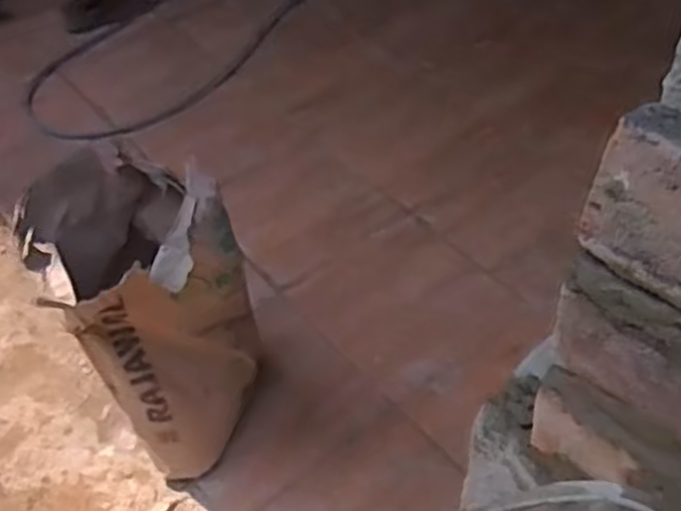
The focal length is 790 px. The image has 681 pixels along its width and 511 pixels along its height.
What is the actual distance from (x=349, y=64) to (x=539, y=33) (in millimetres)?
517

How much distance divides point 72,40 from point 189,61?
0.337 metres

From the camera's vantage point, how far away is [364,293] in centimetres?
171.1

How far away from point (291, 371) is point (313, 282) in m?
0.217

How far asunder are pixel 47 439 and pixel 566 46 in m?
1.608

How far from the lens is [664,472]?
0.543m

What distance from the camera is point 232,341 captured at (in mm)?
1358

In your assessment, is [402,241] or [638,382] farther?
[402,241]

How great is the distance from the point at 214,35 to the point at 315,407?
1.213 m

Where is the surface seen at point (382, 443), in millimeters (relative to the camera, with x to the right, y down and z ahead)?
(80, 359, 1514)

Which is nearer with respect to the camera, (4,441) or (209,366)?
(209,366)

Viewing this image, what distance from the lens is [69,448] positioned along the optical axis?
1.550 meters

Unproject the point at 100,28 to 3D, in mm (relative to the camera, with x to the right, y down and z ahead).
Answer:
(-682, -643, 2239)

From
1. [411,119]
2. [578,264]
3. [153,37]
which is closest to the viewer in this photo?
[578,264]

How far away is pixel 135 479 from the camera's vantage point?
1485 millimetres

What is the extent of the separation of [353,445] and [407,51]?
1.156m

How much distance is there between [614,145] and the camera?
1.470 ft

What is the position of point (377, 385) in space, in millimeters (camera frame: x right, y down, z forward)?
(74, 261, 1587)

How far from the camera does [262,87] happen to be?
2.171 meters

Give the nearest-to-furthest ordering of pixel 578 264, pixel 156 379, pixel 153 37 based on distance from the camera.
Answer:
pixel 578 264
pixel 156 379
pixel 153 37

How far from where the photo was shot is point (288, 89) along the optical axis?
2.157 metres

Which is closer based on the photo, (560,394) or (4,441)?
(560,394)

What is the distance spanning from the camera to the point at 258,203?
180.6 cm
